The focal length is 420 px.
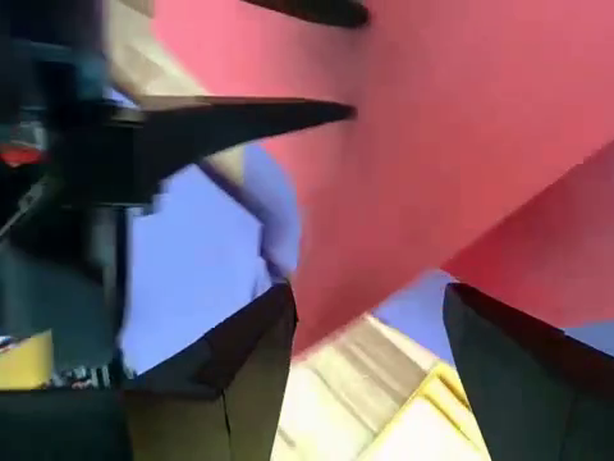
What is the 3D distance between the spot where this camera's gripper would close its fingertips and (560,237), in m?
0.06

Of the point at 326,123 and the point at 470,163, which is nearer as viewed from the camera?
the point at 470,163

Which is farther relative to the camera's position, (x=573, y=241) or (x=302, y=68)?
(x=302, y=68)

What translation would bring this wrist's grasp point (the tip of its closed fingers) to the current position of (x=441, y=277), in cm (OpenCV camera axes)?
(3.0, -0.2, 3.8)

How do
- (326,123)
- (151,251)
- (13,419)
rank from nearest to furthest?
(13,419), (326,123), (151,251)

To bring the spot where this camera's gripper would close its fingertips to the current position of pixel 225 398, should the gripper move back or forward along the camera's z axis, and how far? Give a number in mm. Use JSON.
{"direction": "back", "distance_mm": 51}

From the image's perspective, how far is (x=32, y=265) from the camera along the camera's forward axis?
0.418 ft

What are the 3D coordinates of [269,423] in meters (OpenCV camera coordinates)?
(-0.007, 0.037, 0.080)

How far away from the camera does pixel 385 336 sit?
0.575 feet

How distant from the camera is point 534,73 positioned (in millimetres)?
109

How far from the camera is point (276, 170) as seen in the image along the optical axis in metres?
0.20

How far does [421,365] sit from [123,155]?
5.18 inches

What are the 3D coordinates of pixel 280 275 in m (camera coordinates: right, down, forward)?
(-0.014, 0.024, 0.223)

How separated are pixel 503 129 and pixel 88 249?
0.421 feet

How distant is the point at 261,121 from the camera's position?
14.9cm

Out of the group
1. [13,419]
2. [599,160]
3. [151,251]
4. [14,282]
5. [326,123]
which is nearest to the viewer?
[13,419]

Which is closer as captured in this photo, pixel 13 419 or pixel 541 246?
pixel 13 419

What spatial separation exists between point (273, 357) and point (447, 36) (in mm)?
109

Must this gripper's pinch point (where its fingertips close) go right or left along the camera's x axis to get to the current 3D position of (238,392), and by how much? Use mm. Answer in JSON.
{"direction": "left", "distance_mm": 28}

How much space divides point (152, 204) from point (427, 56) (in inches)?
3.94

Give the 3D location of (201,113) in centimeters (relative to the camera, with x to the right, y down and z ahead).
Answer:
(-3.3, -3.7, 13.5)

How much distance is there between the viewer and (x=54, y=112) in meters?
0.12

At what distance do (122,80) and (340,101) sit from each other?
215mm

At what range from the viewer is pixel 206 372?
61 millimetres

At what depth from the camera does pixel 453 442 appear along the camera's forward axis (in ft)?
0.52

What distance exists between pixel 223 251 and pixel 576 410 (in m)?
0.22

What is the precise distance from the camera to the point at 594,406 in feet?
0.17
